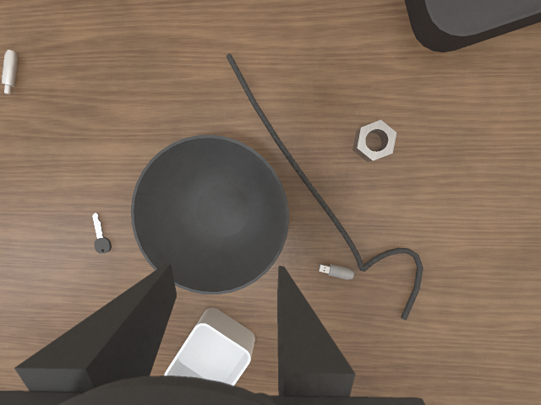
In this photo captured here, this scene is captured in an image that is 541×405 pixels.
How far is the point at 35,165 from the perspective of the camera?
32.9 centimetres

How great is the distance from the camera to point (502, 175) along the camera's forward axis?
0.290m

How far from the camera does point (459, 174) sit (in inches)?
11.54

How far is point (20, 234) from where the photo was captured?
339mm

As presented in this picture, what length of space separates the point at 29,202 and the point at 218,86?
0.291 m

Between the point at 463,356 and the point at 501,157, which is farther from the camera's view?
the point at 463,356

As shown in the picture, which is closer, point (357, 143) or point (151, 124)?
point (357, 143)

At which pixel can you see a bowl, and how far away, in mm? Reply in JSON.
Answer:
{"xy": [210, 213], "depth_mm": 314}

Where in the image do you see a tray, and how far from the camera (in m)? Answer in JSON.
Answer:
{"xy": [215, 349], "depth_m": 0.330}

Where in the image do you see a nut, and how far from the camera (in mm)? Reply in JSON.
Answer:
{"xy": [384, 136], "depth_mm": 284}

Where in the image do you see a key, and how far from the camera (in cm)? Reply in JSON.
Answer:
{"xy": [101, 239], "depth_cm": 32.8}

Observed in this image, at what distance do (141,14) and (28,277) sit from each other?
1.213 feet

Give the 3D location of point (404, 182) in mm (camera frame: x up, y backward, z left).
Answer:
(23, -298, -157)

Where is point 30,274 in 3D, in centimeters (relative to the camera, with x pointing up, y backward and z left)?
(-9.7, -34.3, 32.2)

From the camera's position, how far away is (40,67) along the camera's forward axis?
0.318 meters

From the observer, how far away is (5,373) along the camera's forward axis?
0.359m

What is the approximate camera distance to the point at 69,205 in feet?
1.084

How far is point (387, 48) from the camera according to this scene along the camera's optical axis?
0.942 ft

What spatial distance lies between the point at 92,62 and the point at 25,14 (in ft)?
0.333

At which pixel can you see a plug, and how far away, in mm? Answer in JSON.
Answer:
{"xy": [336, 271], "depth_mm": 301}

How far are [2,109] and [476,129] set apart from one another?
576 millimetres
